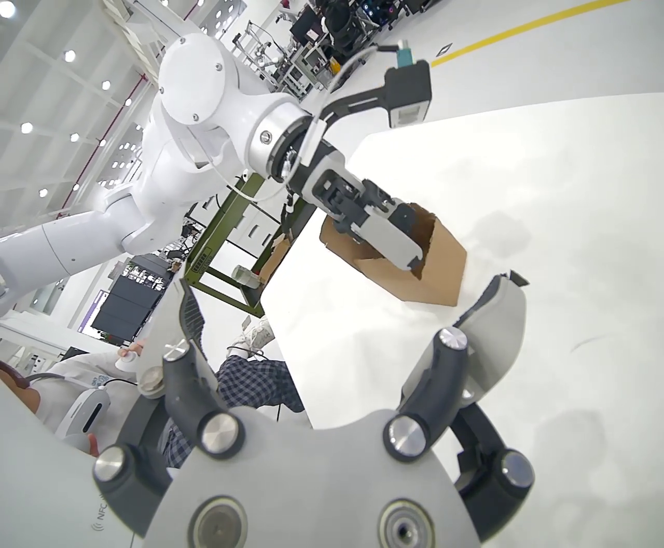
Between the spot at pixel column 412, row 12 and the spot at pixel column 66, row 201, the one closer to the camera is the spot at pixel column 412, row 12.
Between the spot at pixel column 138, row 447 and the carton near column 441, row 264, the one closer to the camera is the spot at pixel column 138, row 447.
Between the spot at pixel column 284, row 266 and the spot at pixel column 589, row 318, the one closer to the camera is the spot at pixel column 589, row 318.
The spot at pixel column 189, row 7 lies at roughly 4.33 m from the camera.
